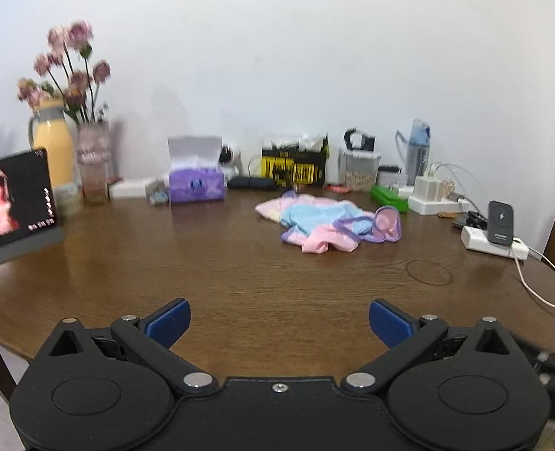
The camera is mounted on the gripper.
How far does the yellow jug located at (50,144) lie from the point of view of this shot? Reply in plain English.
551 mm from the camera.

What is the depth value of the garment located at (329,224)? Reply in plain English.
Approximately 482 mm.

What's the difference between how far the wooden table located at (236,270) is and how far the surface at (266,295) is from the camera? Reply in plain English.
Close to 56 mm.

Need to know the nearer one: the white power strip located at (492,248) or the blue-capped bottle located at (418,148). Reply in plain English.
The nearer one is the white power strip.

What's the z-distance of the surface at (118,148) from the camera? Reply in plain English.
Approximately 895 mm.

